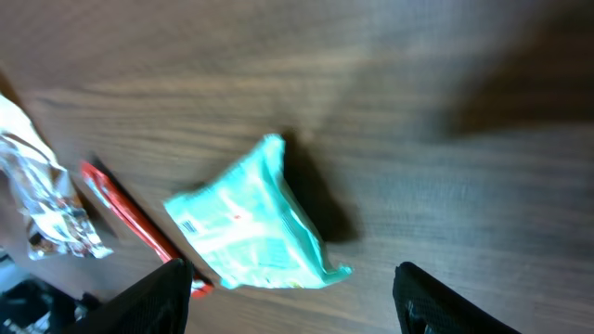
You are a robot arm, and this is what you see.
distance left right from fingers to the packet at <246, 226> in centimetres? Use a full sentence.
The side-to-side move that centers the gripper on the packet at <246, 226> is 2.6 cm to the left.
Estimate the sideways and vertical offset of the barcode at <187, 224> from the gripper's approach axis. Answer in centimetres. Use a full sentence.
To center the barcode at <187, 224> on the tool axis, the gripper moves 6.9 cm to the left and 4.2 cm down.
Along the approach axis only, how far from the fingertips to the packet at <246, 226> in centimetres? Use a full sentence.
Along the tool axis, the packet at <246, 226> sits beyond the tool tip by 6.1 cm.
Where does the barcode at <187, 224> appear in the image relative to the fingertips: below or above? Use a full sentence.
In the image, the barcode at <187, 224> is above the fingertips.
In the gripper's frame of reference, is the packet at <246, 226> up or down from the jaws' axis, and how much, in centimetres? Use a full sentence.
The up/down move of the end effector in its own frame that lines it up with the packet at <246, 226> is 2.5 cm down.
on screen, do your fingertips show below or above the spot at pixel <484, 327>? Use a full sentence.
In the photo, the fingertips are above the spot at pixel <484, 327>.
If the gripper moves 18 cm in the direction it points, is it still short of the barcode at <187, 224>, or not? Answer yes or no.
No.
